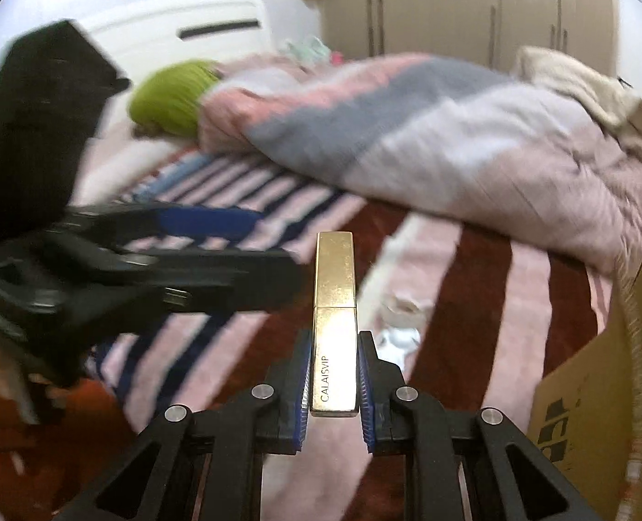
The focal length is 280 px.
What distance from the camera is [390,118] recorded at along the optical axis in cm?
40.8

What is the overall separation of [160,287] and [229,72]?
2.687 feet

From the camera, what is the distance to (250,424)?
0.066 meters

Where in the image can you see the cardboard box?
[620, 368]

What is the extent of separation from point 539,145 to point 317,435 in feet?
1.575

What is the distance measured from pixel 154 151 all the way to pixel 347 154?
504mm

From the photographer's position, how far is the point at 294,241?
365mm

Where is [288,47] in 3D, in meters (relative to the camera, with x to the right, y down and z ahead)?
(-0.223, -1.417, 1.490)

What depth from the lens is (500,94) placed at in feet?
1.180

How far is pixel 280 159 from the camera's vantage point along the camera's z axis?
50.6 cm

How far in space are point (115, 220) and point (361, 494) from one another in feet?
0.794

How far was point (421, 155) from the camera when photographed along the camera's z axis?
35.5 centimetres

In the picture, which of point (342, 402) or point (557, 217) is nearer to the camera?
point (342, 402)

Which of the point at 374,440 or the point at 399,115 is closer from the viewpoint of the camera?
the point at 374,440

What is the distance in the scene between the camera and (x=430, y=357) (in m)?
0.233

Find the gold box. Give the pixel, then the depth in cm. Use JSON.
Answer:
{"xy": [335, 322], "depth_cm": 11.3}

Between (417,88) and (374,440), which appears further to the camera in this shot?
(417,88)

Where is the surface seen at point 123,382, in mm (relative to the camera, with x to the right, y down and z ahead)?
(-233, 140, 250)

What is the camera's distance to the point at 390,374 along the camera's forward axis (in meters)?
0.090

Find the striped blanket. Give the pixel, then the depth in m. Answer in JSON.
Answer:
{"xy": [482, 285], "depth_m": 0.278}
